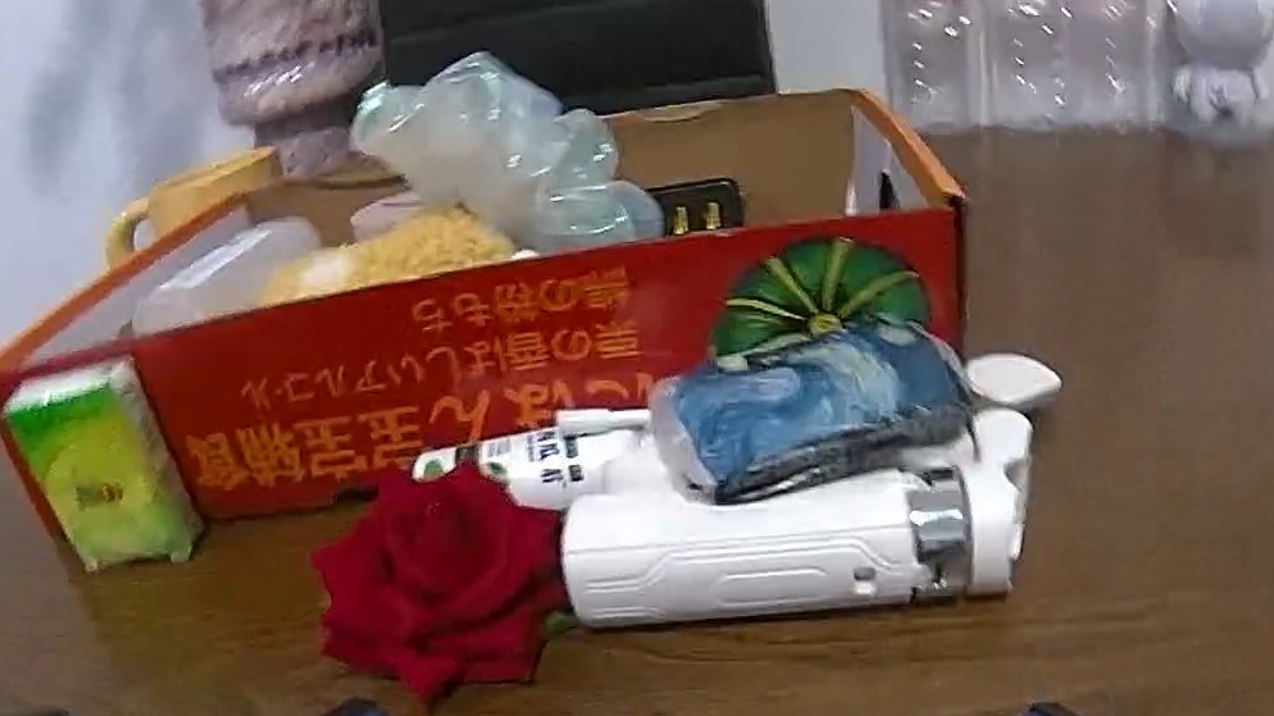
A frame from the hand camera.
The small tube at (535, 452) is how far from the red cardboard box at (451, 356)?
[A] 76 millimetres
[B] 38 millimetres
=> [B]
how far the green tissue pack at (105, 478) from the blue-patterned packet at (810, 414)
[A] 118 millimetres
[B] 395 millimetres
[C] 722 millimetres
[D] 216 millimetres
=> [D]
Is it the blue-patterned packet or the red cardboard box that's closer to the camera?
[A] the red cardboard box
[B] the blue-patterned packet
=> [B]
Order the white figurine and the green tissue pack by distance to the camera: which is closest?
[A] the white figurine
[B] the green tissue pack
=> [B]
